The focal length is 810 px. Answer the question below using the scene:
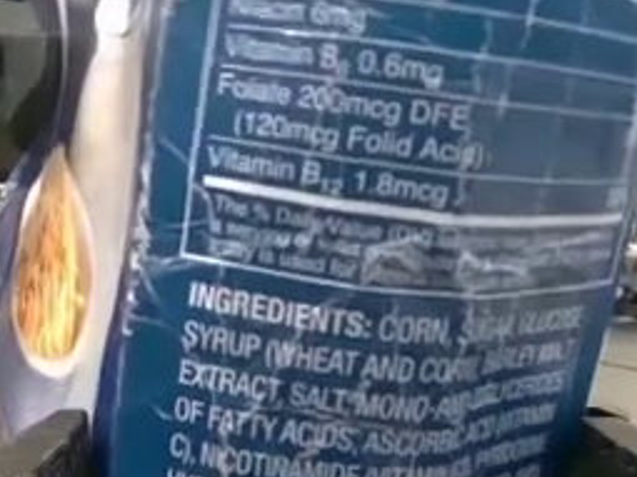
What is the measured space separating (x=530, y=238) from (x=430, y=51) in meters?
0.023

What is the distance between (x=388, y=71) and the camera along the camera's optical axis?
8.2 cm

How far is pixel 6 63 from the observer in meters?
0.267

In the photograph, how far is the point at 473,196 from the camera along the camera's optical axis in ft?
0.280

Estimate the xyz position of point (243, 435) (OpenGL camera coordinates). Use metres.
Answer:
(-0.008, -0.021, -0.085)

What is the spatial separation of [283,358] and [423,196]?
0.072 ft

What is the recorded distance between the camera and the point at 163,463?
0.086 m

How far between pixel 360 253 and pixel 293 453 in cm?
2.3

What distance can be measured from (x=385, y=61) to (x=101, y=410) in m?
0.050

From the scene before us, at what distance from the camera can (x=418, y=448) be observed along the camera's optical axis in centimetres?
8.9

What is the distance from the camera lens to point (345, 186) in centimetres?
8.3

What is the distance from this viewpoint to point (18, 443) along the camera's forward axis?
0.086m

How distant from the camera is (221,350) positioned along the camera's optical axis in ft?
0.277

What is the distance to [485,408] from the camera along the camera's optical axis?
9.2 centimetres

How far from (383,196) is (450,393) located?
2.3 cm

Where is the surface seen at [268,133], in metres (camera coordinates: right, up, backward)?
(-0.005, 0.011, -0.083)

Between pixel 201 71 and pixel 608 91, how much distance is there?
0.043 m

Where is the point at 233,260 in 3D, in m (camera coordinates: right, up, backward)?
(-0.009, -0.002, -0.084)
